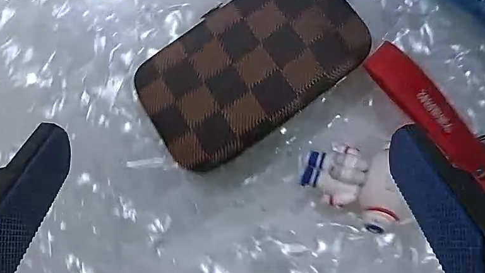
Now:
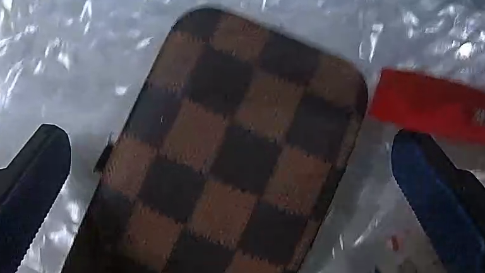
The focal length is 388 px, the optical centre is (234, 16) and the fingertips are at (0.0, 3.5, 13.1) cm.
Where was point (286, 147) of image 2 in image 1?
[308, 49]
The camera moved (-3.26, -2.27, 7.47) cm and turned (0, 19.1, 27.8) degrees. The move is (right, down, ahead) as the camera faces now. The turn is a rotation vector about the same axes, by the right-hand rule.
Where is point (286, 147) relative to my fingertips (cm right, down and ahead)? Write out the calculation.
In image 1: (308, 49)
Lens distortion: small
With the camera's turn undone = (308, 49) rotated by (0, -19.1, -27.8) degrees = (189, 42)
Parallax in y = 42 − 147 = -105 px
Pixels from centre = 42 − 16 = 26 px
Depth = (focal length × move down − pixels from centre × move ahead) / parallax = (388 × (-2.27) − 26 × 7.47) / (-105) = (-880.76 − 194.22) / (-105) = -1074.98 / (-105) = 10.2 cm
Right of the camera = (x − centre x) × depth / focal length = (286 − 234) × 10.2 / 388 = 1.4 cm
Down from the camera = (y − centre y) × depth / focal length = (147 − 16) × 10.2 / 388 = 3.4 cm
Offset = (right, down, depth) − fingertips = (1.4, 3.4, 10.2) − (0.0, 3.5, 13.1) = (1.4, -0.1, -2.9) cm
Between the fingers? maybe
